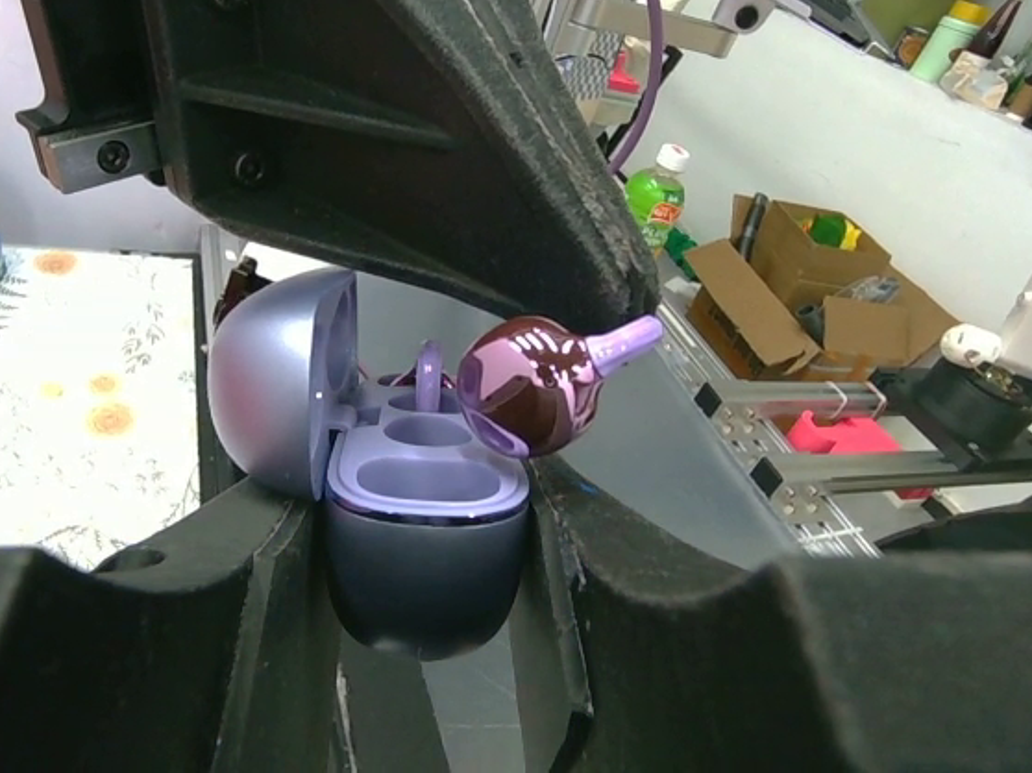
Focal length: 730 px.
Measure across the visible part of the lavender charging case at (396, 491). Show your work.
Actual span ≈ 5.5 cm
Endpoints: (262, 291), (493, 634)
Span in the image = √((493 − 262)² + (634 − 291)²) = 414 px
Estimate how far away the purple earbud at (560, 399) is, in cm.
9.6
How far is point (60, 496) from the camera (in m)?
0.492
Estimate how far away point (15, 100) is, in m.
0.651
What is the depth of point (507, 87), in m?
0.095
